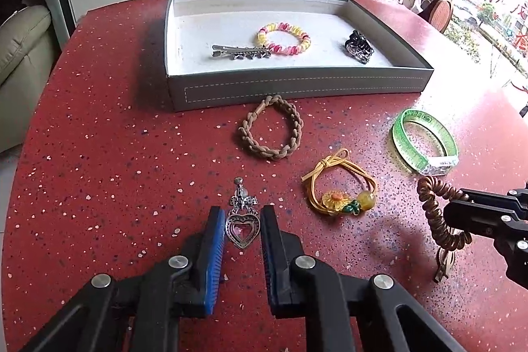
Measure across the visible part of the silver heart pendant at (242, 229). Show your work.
Actual size ≈ 1.9 cm
Edge pixels: (242, 214), (242, 249)
Size in pixels = 249 - 214 = 35 px
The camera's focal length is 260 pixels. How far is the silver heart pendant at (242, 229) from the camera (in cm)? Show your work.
Depth = focal length × actual size / size in pixels = 260 × 1.9 / 35 = 14.1 cm
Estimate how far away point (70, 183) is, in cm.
16.1
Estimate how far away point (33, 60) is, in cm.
60.1
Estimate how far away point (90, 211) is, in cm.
14.9
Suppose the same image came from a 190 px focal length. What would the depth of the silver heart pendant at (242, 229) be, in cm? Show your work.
Depth = focal length × actual size / size in pixels = 190 × 1.9 / 35 = 10.3 cm
